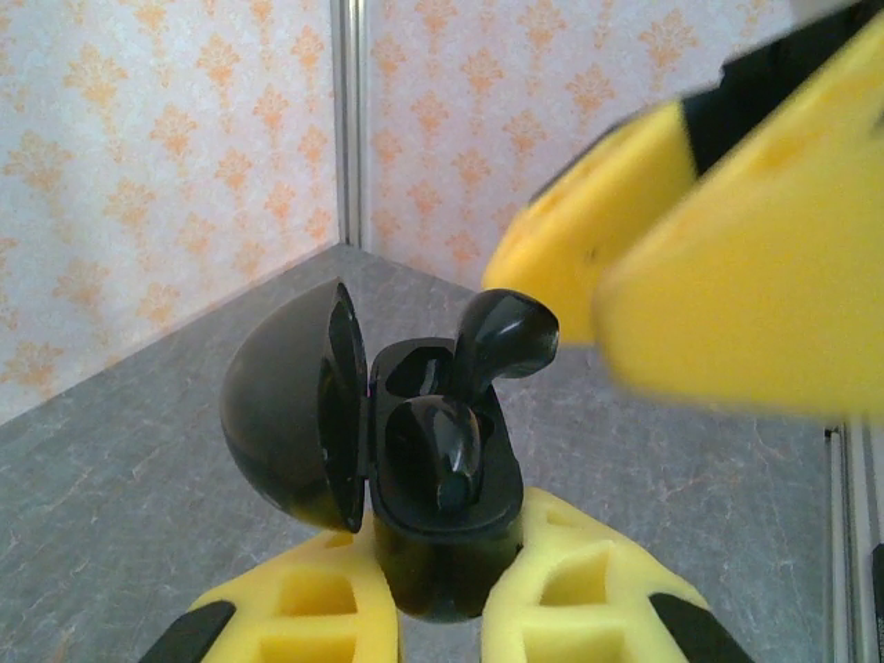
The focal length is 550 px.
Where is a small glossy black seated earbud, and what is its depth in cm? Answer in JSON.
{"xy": [507, 337], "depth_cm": 8.3}
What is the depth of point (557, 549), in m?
0.068
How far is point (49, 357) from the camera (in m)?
0.554
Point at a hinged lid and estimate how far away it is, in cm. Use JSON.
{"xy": [296, 383], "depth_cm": 6.4}
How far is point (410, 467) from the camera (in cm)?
7.0
